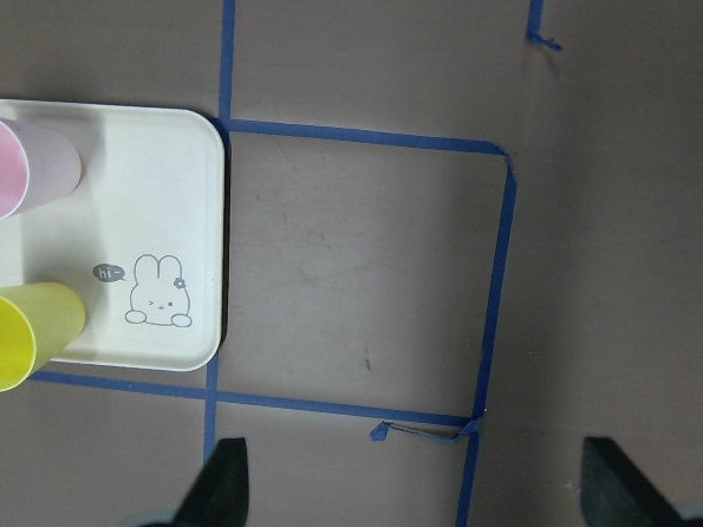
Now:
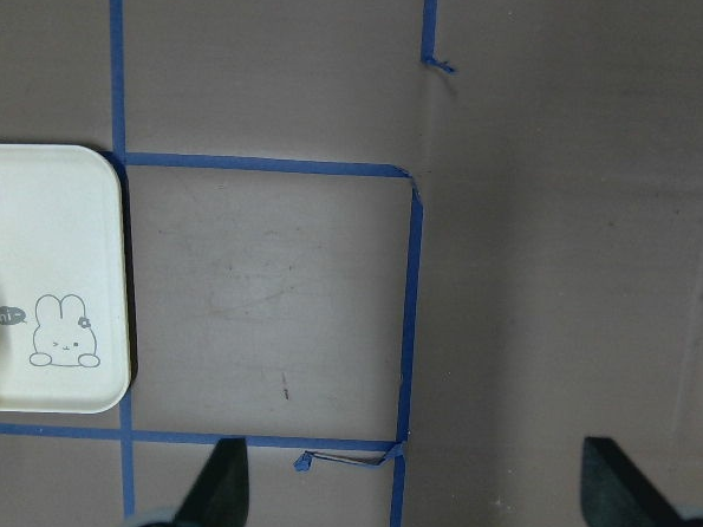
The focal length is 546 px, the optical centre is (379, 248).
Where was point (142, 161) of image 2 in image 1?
[245, 128]
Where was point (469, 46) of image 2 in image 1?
[575, 27]
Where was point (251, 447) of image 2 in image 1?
[328, 414]
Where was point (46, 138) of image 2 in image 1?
[155, 103]
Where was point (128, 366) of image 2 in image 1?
[219, 329]
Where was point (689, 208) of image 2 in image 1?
out of view
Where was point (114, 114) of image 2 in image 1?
[221, 81]
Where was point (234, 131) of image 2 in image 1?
[336, 103]
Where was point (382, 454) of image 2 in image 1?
[457, 429]
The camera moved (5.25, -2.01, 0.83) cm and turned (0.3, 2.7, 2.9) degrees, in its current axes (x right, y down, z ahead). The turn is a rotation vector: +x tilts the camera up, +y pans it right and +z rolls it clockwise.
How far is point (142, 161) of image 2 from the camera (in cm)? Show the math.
In image 1: (245, 128)
Lens distortion: small
Corrected for the turn = (245, 128) rotated by (-0.3, -2.7, -2.9) degrees = (212, 137)
Shift in x = 212 − 142 = 70 px
Pixels from centre = 212 − 379 = -167 px
Depth = (focal length × move right − pixels from centre × move ahead) ÷ shift = (546 × 5.25 − (-167) × 0.83) ÷ 70 = (2866.5 − (-138.61)) ÷ 70 = 3005.11 ÷ 70 = 42.9 cm
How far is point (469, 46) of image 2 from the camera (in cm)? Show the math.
In image 1: (575, 27)
Lens distortion: small
Corrected for the turn = (575, 27) rotated by (-0.3, -2.7, -2.9) degrees = (535, 25)
Shift in x = 535 − 469 = 66 px
Pixels from centre = 535 − 379 = 156 px
Depth = (focal length × move right − pixels from centre × move ahead) ÷ shift = (546 × 5.25 − 156 × 0.83) ÷ 66 = (2866.5 − 129.48) ÷ 66 = 2737.02 ÷ 66 = 41.5 cm
